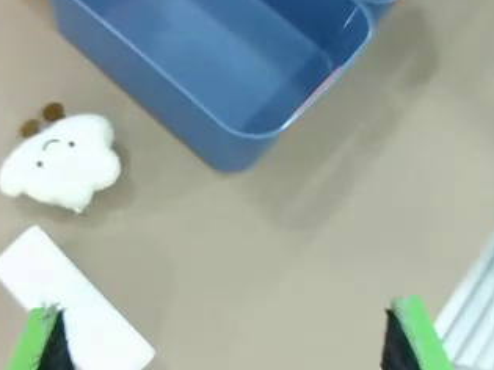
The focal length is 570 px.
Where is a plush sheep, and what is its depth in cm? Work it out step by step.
Location: (63, 163)
Endpoints: (18, 146), (120, 171)
Span in the image = √((120 − 18)² + (171 − 146)²) = 105 px
Actual span ≈ 9.1 cm
Distance from the camera = focal length × actual span / span in the image = 570 × 9.1 / 105 = 49.4 cm
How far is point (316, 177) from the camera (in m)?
0.545
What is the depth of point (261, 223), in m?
0.517
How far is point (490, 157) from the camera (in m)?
0.598
